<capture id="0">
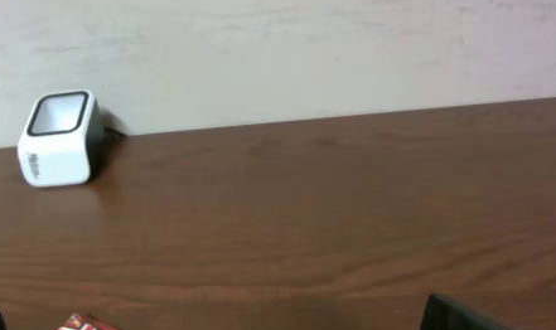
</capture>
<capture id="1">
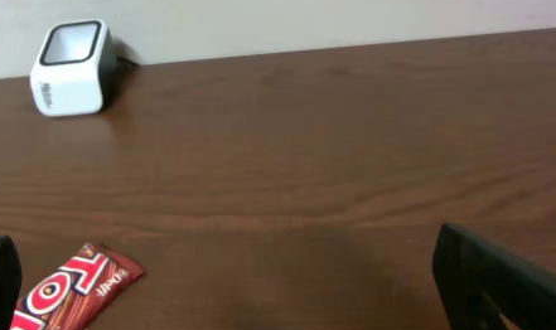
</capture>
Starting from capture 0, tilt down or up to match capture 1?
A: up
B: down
B: down
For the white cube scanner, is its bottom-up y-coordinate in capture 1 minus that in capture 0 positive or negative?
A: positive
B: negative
A: positive
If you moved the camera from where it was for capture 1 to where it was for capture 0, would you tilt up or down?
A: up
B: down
A: up
